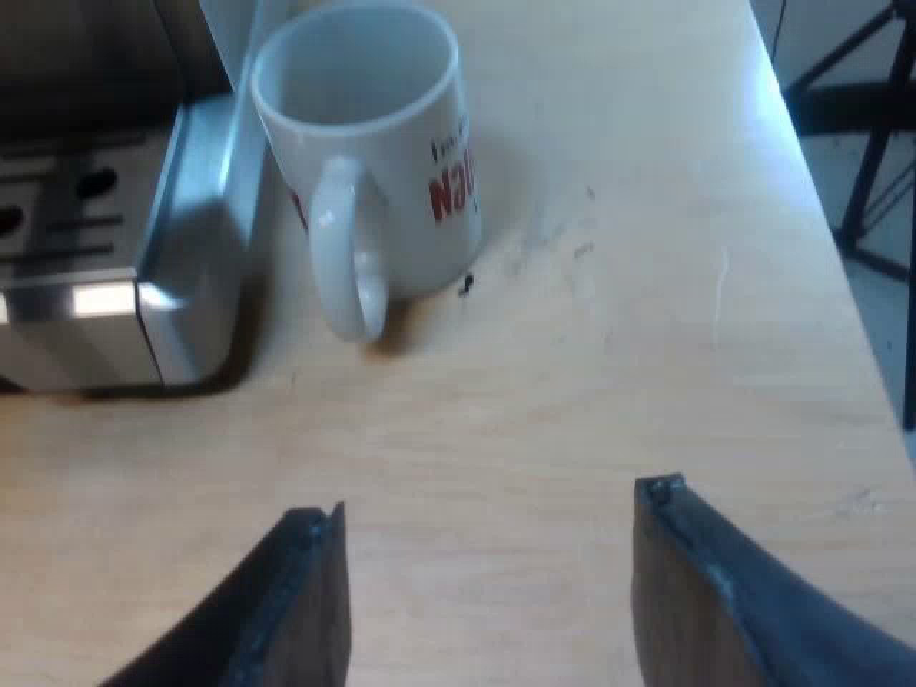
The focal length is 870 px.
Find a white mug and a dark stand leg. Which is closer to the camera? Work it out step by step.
White mug: at (375, 136), depth ≈ 32.0 cm
Dark stand leg: at (880, 129), depth ≈ 116.5 cm
Comparison: 32.0 < 116.5
Answer: white mug
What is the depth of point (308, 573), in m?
0.098
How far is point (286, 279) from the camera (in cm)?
41.0
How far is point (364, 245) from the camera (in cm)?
36.4
